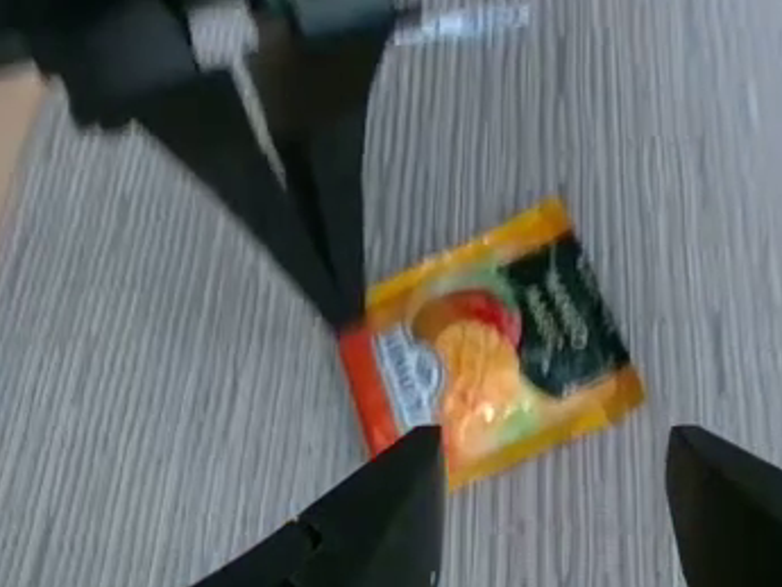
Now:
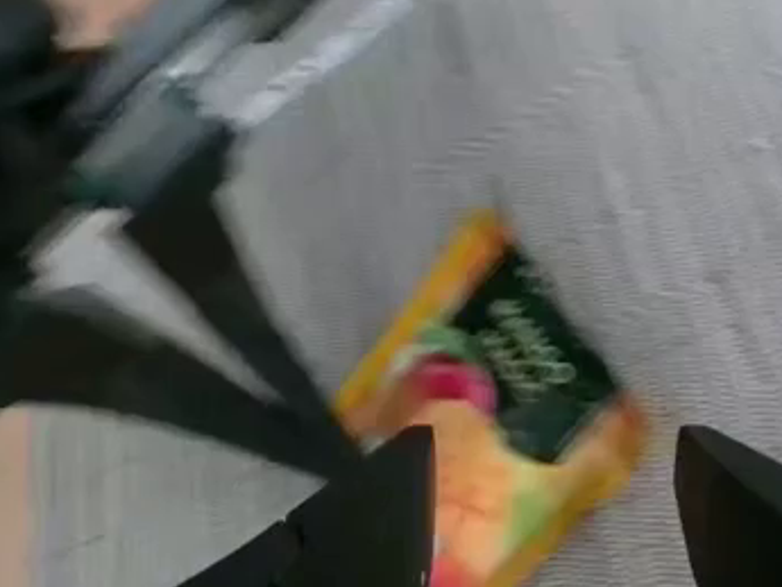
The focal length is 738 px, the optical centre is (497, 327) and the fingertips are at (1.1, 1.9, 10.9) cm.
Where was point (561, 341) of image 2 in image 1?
[588, 315]
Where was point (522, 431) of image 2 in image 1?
[536, 366]
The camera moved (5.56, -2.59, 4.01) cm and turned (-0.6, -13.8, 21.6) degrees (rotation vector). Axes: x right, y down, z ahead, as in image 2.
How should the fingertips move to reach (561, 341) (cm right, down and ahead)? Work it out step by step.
Same point in image 1: (588, 315)
Lens distortion: small
With the camera's turn undone = (588, 315) rotated by (0.6, 13.8, -21.6) degrees = (760, 237)
Disparity in x = 760 − 561 = 199 px
Pixels from centre = 760 − 497 = 263 px
Depth = (focal length × move right − pixels from centre × move ahead) ÷ disparity = (738 × 5.56 − 263 × 4.01) ÷ 199 = (4103.28 − 1054.63) ÷ 199 = 3048.65 ÷ 199 = 15.3 cm
Right of the camera = (x − centre x) × depth ÷ focal length = (561 − 497) × 15.3 ÷ 738 = 1.3 cm
Down from the camera = (y − centre y) × depth ÷ focal length = (341 − 327) × 15.3 ÷ 738 = 0.3 cm
Offset = (right, down, depth) − fingertips = (1.3, 0.3, 15.3) − (1.1, 1.9, 10.9) = (0.2, -1.6, 4.4) cm
Between the fingers? no
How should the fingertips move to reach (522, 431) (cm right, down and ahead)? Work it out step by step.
Same point in image 1: (536, 366)
Lens distortion: small
With the camera's turn undone = (536, 366) rotated by (0.6, 13.8, -21.6) degrees = (727, 308)
Disparity in x = 727 − 522 = 205 px
Pixels from centre = 727 − 497 = 230 px
Depth = (focal length × move right − pixels from centre × move ahead) ÷ disparity = (738 × 5.56 − 230 × 4.01) ÷ 205 = (4103.28 − 922.3) ÷ 205 = 3180.98 ÷ 205 = 15.5 cm
Right of the camera = (x − centre x) × depth ÷ focal length = (522 − 497) × 15.5 ÷ 738 = 0.5 cm
Down from the camera = (y − centre y) × depth ÷ focal length = (431 − 327) × 15.5 ÷ 738 = 2.2 cm
Offset = (right, down, depth) − fingertips = (0.5, 2.2, 15.5) − (1.1, 1.9, 10.9) = (-0.6, 0.3, 4.6) cm
Between the fingers? no
